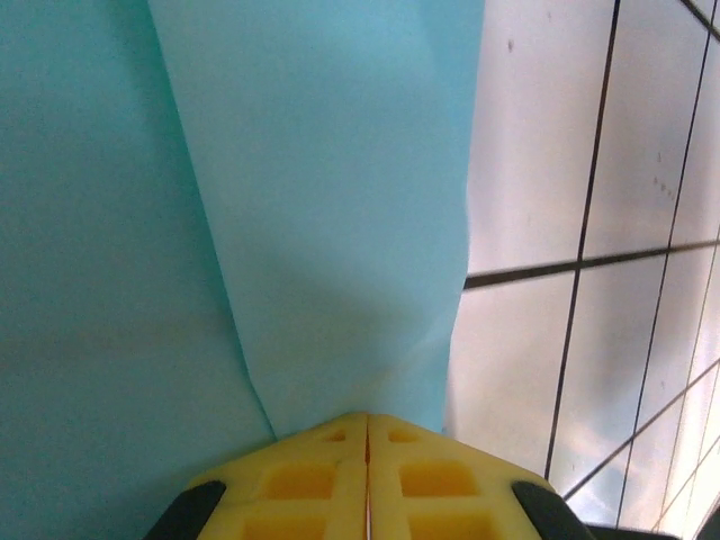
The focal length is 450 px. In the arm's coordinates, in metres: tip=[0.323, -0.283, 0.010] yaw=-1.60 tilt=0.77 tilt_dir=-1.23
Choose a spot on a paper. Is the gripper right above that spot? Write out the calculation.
Paper: pixel (326, 225)
Going straight down, the gripper lands at: (359, 431)
Error right in the image ≈ -0.008 m
Error up in the image ≈ 0.045 m
Image right, in the arm's axes = (cos(yaw), sin(yaw)) = (cos(-1.60), sin(-1.60)) = (-0.029, -1.000)
Image up, in the arm's axes = (-sin(yaw), cos(yaw)) = (1.000, -0.029)
Move = error right × image right + error up × image up = -0.008 × (-0.029, -1.000) + 0.045 × (1.000, -0.029) = (0.045, 0.007) m
Target = tip + move = (0.323, -0.283) + (0.045, 0.007) = (0.368, -0.276) m
Length of the move = √(0.045² + 0.007²) = 0.046 m
Lined up (within 0.02 m)? 0.046 ≥ 0.02, so no
